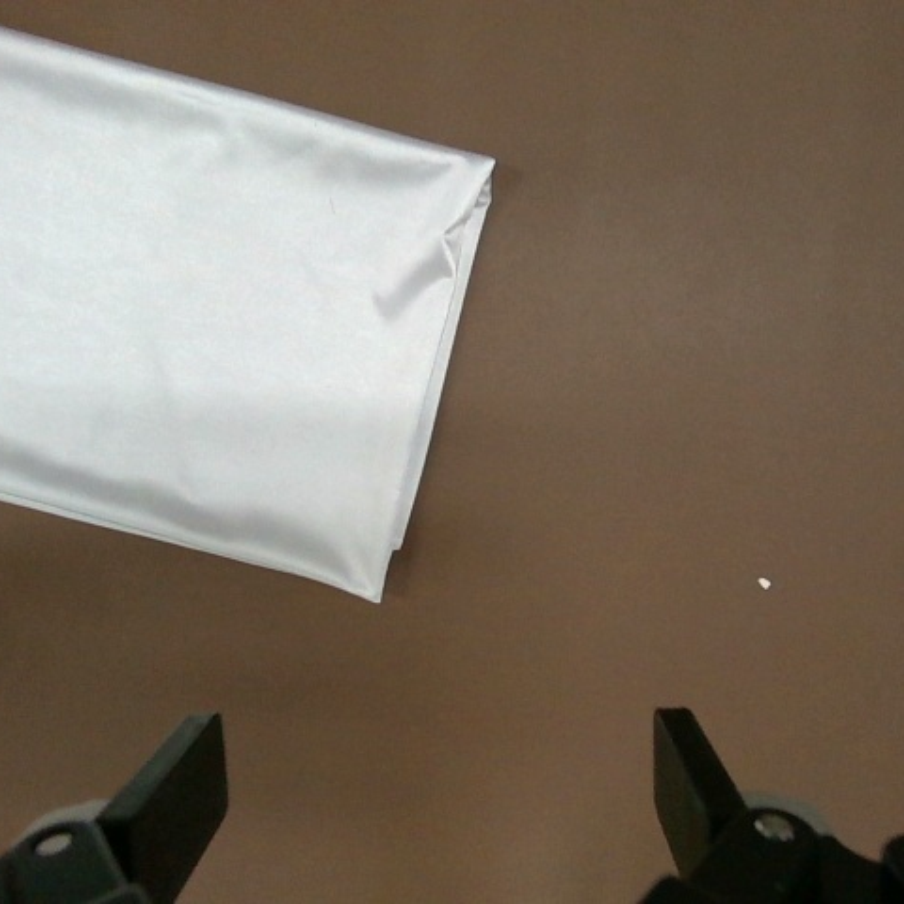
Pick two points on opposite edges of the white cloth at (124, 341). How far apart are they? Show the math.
Real size ≈ 34.7 cm
Edges: (78, 519), (193, 80)
Size in the image = sqrt((193 - 78)^2 + (519 - 80)^2) = 454 px
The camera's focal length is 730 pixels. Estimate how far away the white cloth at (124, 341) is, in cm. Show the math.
Distance = focal length * real size / size in the image = 730 * 34.7 / 454 = 55.8 cm
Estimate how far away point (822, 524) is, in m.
0.577
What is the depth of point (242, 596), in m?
0.591
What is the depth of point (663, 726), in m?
0.142
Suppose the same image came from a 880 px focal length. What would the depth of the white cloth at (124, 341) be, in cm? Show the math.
Distance = focal length * real size / size in the image = 880 * 34.7 / 454 = 67.3 cm
